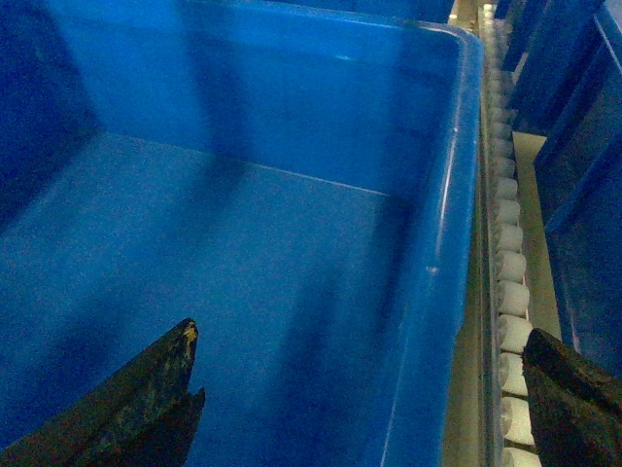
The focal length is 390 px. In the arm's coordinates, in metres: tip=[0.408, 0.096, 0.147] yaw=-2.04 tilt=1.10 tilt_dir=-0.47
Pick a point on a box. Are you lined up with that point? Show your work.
Box: at (244, 244)
Where the gripper would land if lowered vertically: (331, 425)
Offset right in the picture ≈ -0.076 m
Offset up in the picture ≈ 0.145 m
Picture right, in the arm's axes = (cos(yaw), sin(yaw)) = (cos(-2.04), sin(-2.04)) = (-0.452, -0.892)
Picture up, in the arm's axes = (-sin(yaw), cos(yaw)) = (0.892, -0.452)
Move = offset right × picture right + offset up × picture up = -0.076 × (-0.452, -0.892) + 0.145 × (0.892, -0.452) = (0.164, 0.002) m
Target = tip + move = (0.408, 0.096) + (0.164, 0.002) = (0.572, 0.098) m
Distance to move = √(0.164² + 0.002²) = 0.164 m
Lined up (within 0.02 m)? 0.164 ≥ 0.02, so no
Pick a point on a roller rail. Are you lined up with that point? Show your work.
Roller rail: at (510, 264)
Where the gripper would land if lowered vertically: (331, 425)
Offset right in the picture ≈ 0.168 m
Offset up in the picture ≈ 0.144 m
Picture right, in the arm's axes = (cos(yaw), sin(yaw)) = (cos(-2.04), sin(-2.04)) = (-0.452, -0.892)
Picture up, in the arm's axes = (-sin(yaw), cos(yaw)) = (0.892, -0.452)
Move = offset right × picture right + offset up × picture up = 0.168 × (-0.452, -0.892) + 0.144 × (0.892, -0.452) = (0.053, -0.215) m
Target = tip + move = (0.408, 0.096) + (0.053, -0.215) = (0.461, -0.119) m
Distance to move = √(0.053² + (-0.215)²) = 0.221 m
Lined up (within 0.02 m)? 0.221 ≥ 0.02, so no
